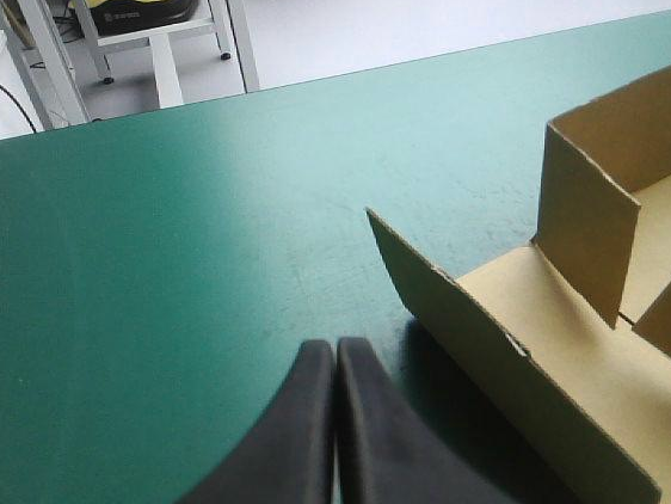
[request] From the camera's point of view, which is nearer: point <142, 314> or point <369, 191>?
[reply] point <142, 314>
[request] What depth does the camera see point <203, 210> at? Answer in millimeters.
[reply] 483mm
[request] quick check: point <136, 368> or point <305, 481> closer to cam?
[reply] point <305, 481>
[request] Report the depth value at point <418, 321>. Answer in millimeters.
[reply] 371mm
